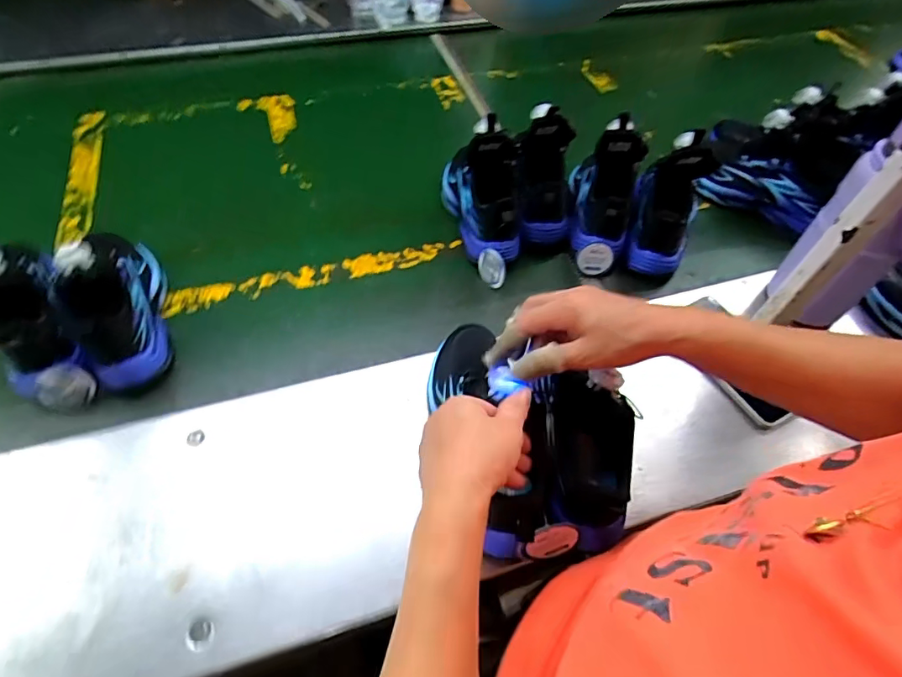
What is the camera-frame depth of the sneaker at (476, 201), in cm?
66.5
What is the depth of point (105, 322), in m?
0.518
